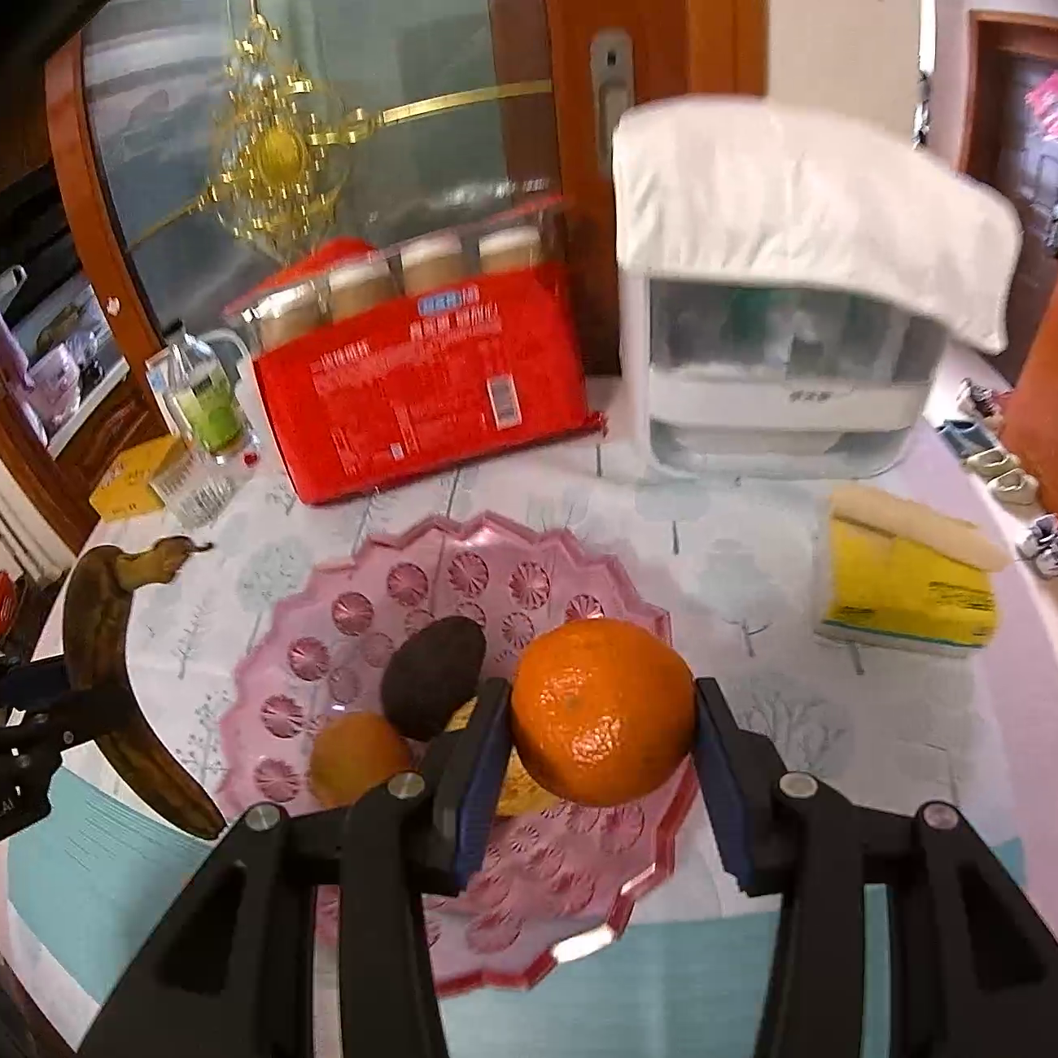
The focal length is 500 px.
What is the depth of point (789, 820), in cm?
7.0
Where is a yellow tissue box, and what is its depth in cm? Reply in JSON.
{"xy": [889, 589], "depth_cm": 27.8}
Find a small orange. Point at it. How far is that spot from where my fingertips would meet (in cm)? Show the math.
Where the fingertips would meet: pixel (604, 696), depth ≈ 12.9 cm
Small orange: pixel (600, 692), depth ≈ 10.2 cm
Ahead = object depth - fingertip depth = 10.2 - 12.9 = -2.7 cm
Right of the fingertips ≈ -0.1 cm
Down from the fingertips ≈ -0.9 cm
Total distance = √(ahead² + right² + down²) = √((-2.7)² + (-0.1)² + (-0.9)²) = 2.8 cm
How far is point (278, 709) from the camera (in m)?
0.253
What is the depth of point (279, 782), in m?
0.226
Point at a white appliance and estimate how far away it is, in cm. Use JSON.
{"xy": [803, 262], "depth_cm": 22.9}
